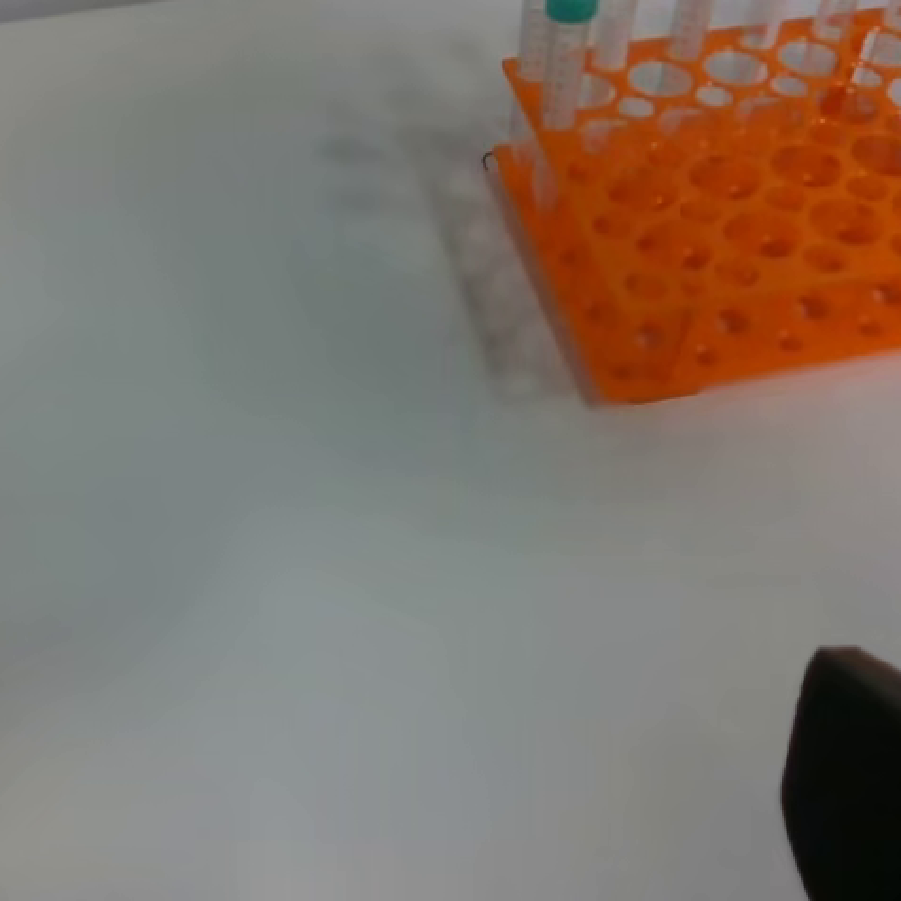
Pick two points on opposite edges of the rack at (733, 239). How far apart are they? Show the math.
Actual span ≈ 14.5 cm
Edges: (702, 55), (747, 378)
Apparent span = √((747 − 702)² + (378 − 55)²) = 326 px
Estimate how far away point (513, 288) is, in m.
0.501
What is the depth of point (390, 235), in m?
0.520
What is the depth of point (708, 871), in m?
0.357
